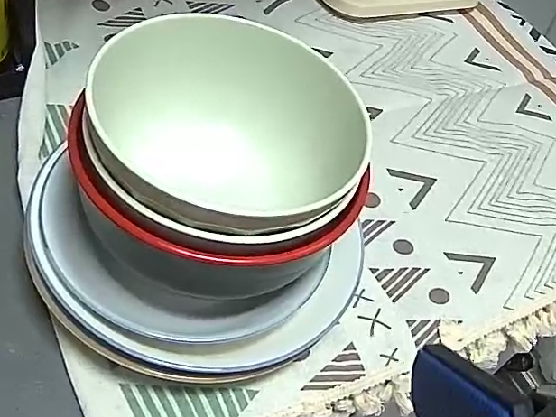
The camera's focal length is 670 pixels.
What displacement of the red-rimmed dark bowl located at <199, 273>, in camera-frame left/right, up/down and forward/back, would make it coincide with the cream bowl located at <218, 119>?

Right by 1.3 centimeters, then up by 8.4 centimeters, then forward by 8.8 centimeters

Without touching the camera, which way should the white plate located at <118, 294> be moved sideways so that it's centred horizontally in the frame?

Right

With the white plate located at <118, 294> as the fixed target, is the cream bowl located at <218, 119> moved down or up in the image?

Down

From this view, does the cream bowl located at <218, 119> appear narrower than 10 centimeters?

No

